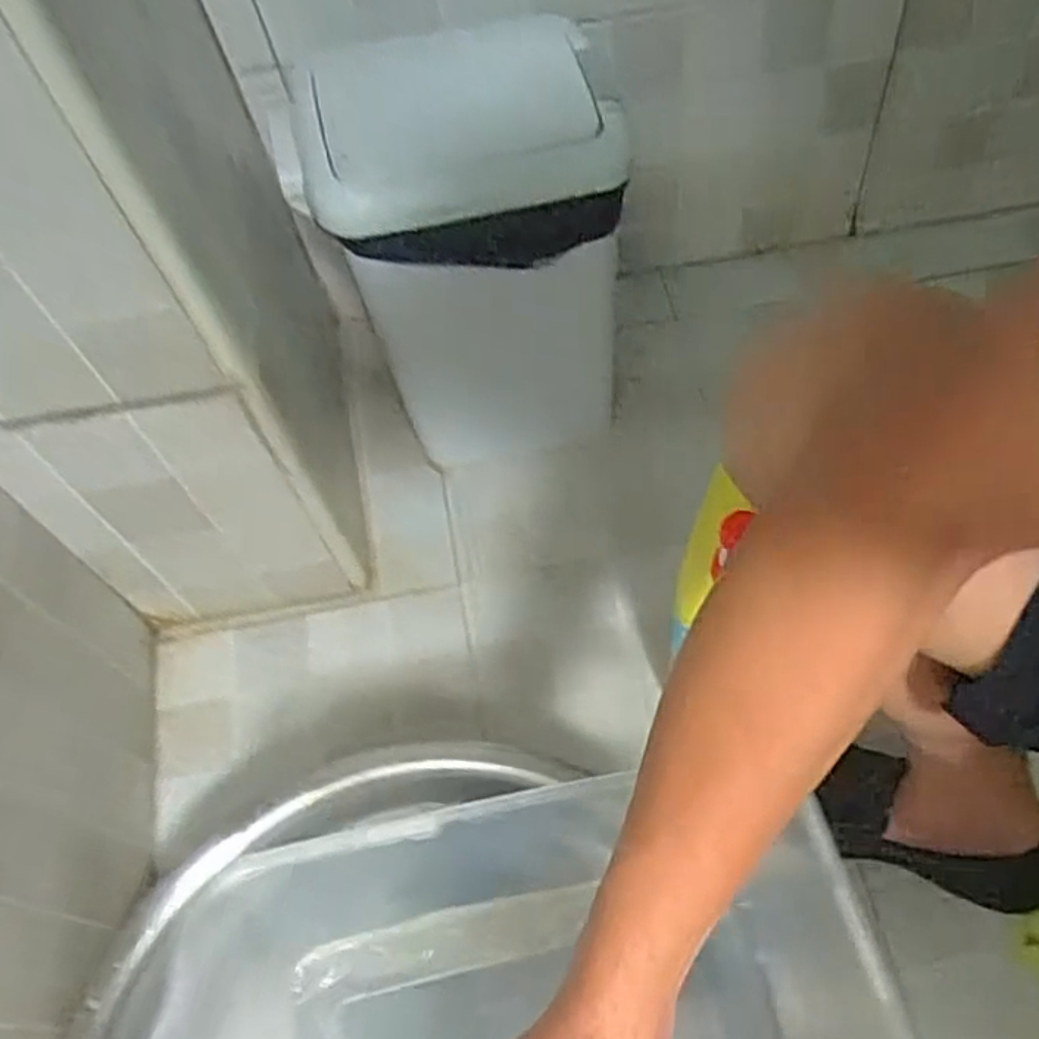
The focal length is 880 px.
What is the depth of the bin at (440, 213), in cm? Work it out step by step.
Edges: (457, 29), (457, 468)
Physical span ≈ 39.4 cm
Span in the image = 468 - 29 = 439 px
Distance = focal length * physical span / span in the image = 880 * 39.4 / 439 = 79.0 cm
